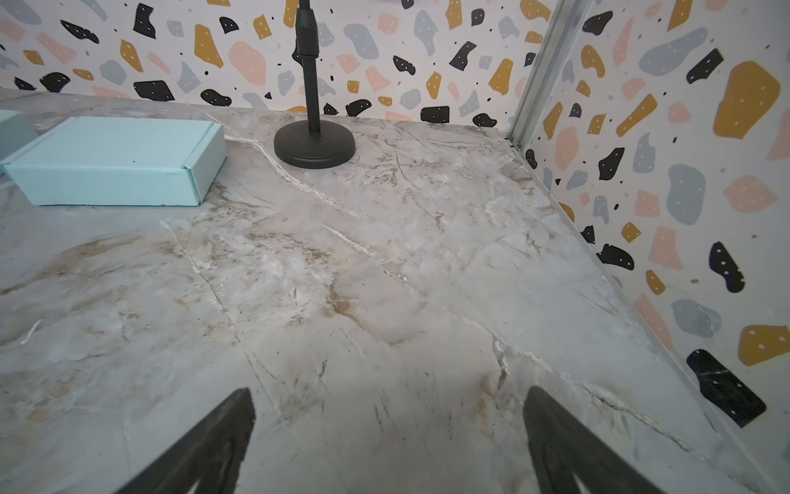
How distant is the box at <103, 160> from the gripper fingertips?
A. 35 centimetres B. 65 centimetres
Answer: A.
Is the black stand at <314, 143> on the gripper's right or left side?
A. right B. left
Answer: B.
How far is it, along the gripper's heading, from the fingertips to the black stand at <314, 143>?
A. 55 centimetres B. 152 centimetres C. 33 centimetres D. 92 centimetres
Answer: C.
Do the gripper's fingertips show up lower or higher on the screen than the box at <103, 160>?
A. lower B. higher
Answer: A.
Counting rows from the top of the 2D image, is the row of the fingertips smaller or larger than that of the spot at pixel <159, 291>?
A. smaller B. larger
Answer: B.
